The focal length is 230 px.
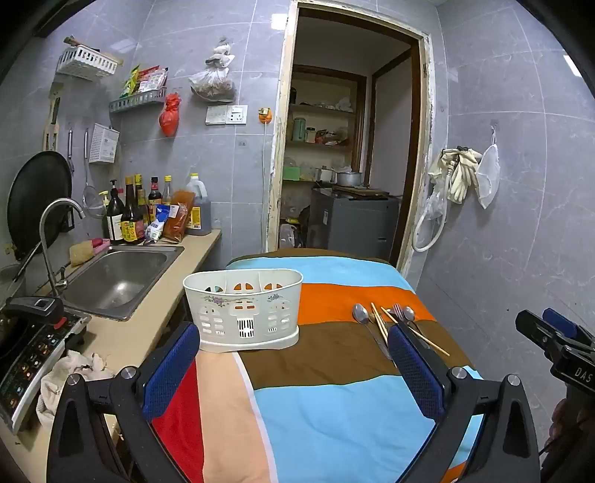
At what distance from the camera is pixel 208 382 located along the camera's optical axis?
0.295m

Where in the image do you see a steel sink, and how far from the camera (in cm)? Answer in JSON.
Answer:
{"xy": [115, 279], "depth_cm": 67.8}

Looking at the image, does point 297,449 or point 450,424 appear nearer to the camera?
point 450,424

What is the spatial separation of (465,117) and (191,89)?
4.091 feet

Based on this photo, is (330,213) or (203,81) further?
(330,213)

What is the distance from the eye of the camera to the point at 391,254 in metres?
1.260

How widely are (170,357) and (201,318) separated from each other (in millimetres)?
279

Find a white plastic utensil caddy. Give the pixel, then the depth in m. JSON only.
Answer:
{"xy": [242, 310], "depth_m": 0.325}

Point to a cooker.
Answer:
(26, 357)

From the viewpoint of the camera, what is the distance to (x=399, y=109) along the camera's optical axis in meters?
1.303

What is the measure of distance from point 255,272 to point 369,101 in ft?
7.245

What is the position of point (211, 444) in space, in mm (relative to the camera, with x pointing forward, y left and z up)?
(197, 100, -226)

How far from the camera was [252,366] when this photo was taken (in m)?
0.336

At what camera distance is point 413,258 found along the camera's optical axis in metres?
1.121

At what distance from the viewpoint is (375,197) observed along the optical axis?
1429mm

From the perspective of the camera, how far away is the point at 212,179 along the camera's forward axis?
883 millimetres

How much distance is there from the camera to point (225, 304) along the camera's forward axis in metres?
0.316

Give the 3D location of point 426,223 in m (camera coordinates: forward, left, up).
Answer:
(1.021, -0.677, 0.181)

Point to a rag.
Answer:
(52, 388)

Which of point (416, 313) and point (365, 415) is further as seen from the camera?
point (416, 313)

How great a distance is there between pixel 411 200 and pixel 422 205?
0.223 ft
